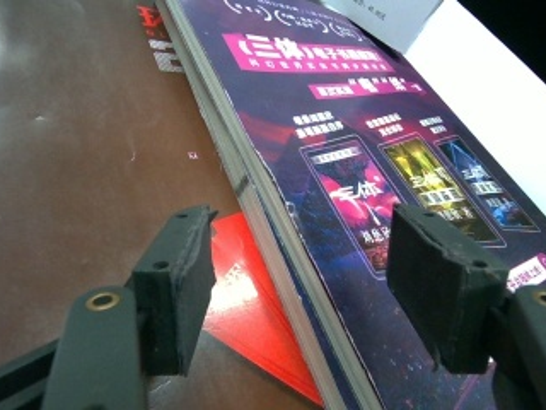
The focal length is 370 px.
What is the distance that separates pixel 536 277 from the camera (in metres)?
0.155

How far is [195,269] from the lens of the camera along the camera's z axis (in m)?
0.073

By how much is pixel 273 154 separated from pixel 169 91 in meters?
0.056

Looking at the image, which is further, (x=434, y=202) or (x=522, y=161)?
(x=522, y=161)

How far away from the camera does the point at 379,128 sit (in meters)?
0.176

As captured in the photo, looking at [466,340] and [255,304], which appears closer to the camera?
[466,340]

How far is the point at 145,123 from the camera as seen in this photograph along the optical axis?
0.135 metres

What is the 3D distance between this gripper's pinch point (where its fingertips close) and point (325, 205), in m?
0.017

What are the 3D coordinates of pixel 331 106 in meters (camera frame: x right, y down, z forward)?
(0.027, -0.045, 0.169)

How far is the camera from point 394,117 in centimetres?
19.0

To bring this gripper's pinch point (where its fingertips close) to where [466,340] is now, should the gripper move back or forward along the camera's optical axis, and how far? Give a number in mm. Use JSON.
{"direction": "back", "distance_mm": 45}

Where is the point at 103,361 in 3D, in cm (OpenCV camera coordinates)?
(-2.3, 2.1, 4.9)

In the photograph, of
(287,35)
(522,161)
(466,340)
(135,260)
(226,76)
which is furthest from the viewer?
(522,161)

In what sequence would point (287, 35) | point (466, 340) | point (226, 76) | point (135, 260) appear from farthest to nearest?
point (287, 35) > point (226, 76) > point (135, 260) > point (466, 340)

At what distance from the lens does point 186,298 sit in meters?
0.069

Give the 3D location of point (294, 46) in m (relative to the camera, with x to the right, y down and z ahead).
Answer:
(0.011, -0.080, 0.188)

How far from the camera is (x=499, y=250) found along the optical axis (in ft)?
0.513

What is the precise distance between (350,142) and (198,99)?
66 millimetres

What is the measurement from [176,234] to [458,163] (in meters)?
0.162

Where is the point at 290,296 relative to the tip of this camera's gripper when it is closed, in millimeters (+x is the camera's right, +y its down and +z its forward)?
(-4, 19, -4)

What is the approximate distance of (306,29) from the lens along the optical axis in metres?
0.206

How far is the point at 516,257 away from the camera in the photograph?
159mm

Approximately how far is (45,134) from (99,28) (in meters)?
0.067

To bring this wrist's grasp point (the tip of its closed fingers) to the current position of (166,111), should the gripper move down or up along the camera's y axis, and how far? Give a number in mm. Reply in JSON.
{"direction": "up", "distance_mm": 44}

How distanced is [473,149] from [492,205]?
4.5 centimetres

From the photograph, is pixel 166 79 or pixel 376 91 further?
pixel 376 91

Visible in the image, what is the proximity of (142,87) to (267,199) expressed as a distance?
7.1cm
